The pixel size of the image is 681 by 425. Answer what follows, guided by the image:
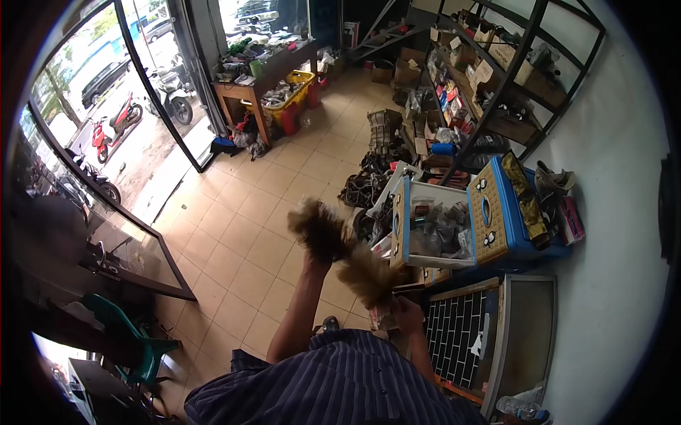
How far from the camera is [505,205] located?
624 mm

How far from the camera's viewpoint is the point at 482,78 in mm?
958

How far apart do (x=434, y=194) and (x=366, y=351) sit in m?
0.836

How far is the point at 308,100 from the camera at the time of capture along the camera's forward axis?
2.513 m

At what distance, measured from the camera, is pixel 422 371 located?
404 mm

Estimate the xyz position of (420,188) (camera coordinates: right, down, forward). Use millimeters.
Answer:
(370, -100, 1028)

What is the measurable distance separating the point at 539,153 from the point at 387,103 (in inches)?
86.88

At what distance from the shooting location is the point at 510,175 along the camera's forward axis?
656 mm

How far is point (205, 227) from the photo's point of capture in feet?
5.825

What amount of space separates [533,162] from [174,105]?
5.078 m

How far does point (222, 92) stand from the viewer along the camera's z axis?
167.4cm

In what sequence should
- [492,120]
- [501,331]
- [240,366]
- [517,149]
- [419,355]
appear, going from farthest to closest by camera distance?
1. [517,149]
2. [492,120]
3. [501,331]
4. [419,355]
5. [240,366]

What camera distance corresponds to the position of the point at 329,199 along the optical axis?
189.6cm

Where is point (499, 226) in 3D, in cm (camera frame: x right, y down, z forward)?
(56.4, 6.6, 64.6)

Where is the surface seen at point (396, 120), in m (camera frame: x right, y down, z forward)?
(0.530, -0.911, 2.083)

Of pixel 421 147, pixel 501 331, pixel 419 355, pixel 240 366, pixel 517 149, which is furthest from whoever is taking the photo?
pixel 421 147

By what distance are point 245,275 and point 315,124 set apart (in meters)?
2.006

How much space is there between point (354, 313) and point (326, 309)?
8.94 inches

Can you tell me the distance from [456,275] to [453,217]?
0.299 meters

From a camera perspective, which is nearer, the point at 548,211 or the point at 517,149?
the point at 548,211

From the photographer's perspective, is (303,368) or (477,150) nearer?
(303,368)

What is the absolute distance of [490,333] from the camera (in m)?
0.601

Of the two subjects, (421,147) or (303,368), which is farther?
(421,147)
